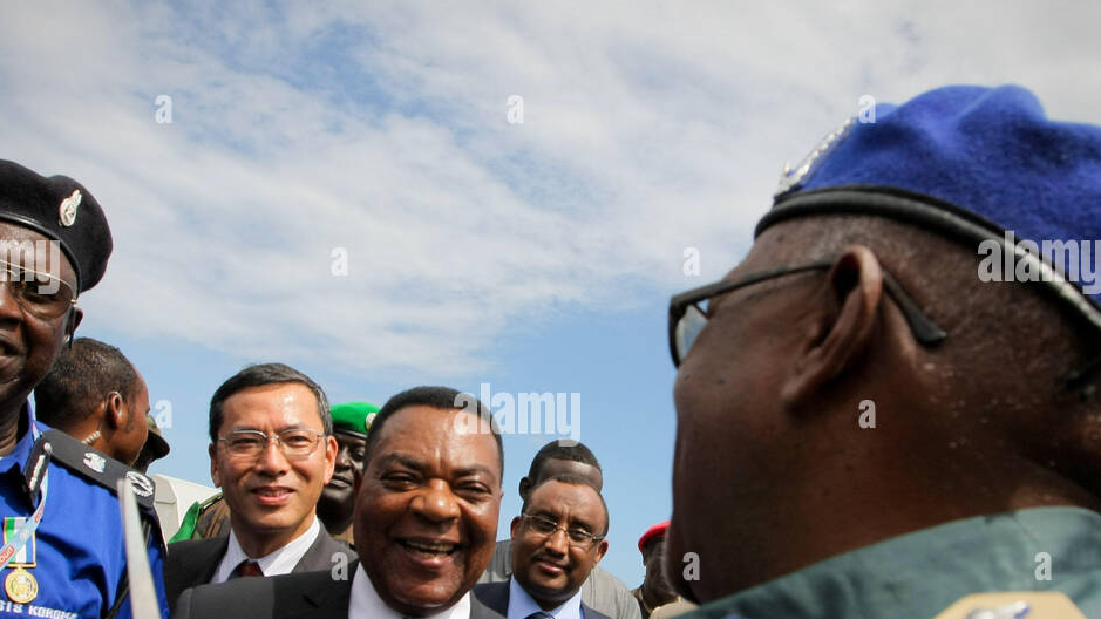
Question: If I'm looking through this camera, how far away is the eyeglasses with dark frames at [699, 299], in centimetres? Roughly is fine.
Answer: 72 cm

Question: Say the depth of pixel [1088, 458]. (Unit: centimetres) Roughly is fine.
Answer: 62 cm

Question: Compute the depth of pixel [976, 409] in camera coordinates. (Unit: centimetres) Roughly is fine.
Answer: 61 cm

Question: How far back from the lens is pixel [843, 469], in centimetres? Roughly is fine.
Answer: 62 cm

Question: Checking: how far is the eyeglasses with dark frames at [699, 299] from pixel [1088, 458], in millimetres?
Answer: 233 mm

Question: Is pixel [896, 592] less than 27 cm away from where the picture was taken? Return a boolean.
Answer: false

